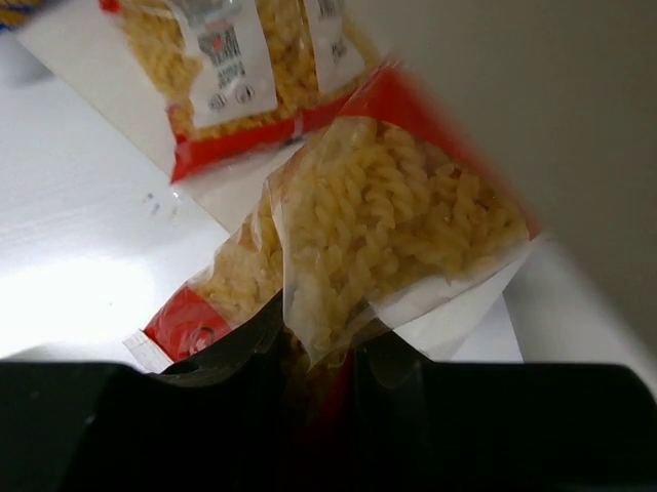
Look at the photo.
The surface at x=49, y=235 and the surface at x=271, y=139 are 20 cm apart.
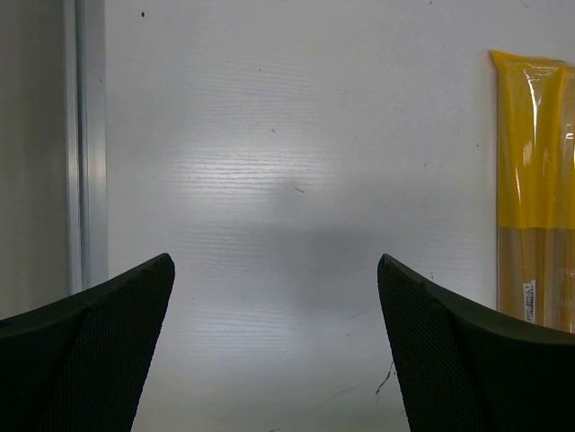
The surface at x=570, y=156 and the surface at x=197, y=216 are 32 cm apart.
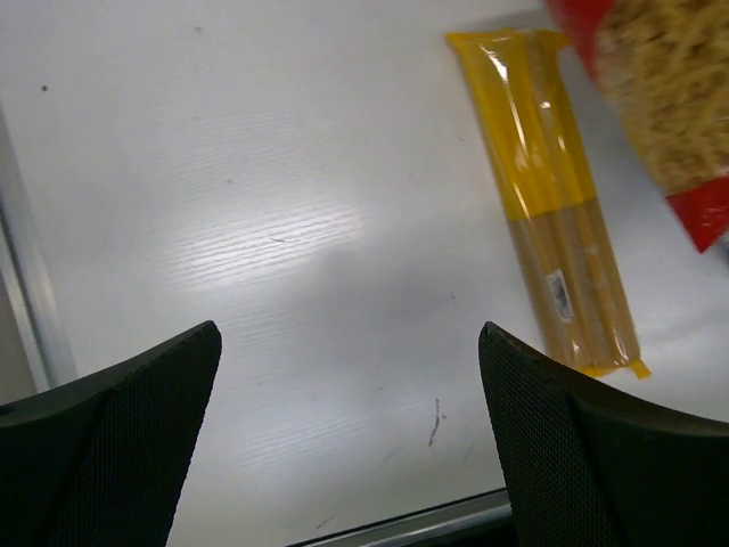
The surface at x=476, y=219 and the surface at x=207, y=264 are 21 cm apart.
